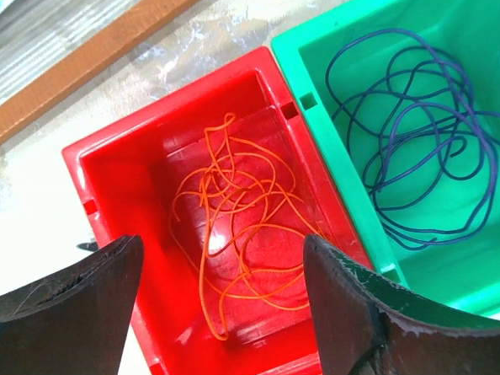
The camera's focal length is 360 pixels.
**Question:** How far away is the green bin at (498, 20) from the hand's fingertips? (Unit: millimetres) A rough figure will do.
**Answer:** Roughly 175 mm.

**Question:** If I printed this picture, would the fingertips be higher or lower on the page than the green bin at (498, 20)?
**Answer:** Lower.

